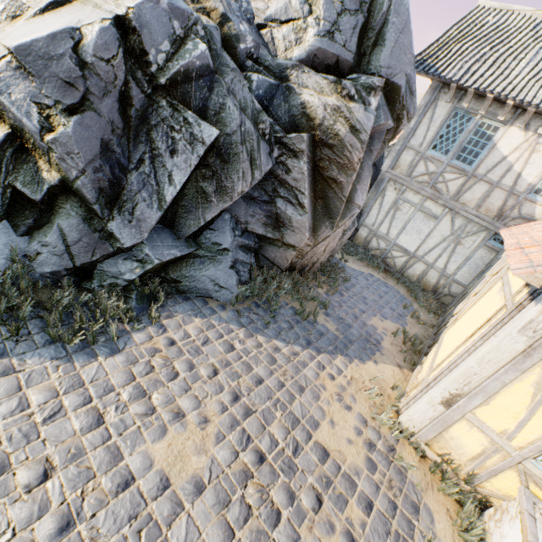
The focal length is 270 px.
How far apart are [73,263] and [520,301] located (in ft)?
20.5

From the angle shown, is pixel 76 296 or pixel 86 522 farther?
pixel 76 296

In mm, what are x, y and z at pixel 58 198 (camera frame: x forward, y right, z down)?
(4121, -3239, -1101)

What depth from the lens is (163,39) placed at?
4051mm

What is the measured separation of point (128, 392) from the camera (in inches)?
131

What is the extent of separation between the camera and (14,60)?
11.2 ft

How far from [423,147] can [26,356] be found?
11.0m

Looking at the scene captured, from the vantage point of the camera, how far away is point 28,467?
2482 millimetres

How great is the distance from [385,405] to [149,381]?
3917 millimetres

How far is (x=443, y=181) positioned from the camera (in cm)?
872

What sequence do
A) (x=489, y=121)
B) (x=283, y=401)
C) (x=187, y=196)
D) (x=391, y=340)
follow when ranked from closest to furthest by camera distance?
(x=283, y=401)
(x=187, y=196)
(x=391, y=340)
(x=489, y=121)

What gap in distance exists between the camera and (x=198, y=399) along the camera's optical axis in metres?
3.59

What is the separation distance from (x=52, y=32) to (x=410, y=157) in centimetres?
947

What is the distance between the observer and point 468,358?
3.80 meters

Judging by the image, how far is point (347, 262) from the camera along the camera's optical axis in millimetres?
9250

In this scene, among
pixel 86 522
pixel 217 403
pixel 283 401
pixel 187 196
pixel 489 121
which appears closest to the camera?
pixel 86 522

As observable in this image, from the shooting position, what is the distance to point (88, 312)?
3920 mm

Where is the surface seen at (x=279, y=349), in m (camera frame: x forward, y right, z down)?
(4.88, 0.16, 1.41)

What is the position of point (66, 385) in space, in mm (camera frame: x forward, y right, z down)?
(3127, -2360, 1324)

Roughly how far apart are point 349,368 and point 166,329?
3.40 metres

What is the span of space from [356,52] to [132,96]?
4.60 metres

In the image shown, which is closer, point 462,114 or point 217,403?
point 217,403

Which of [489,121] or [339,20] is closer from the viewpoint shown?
[339,20]
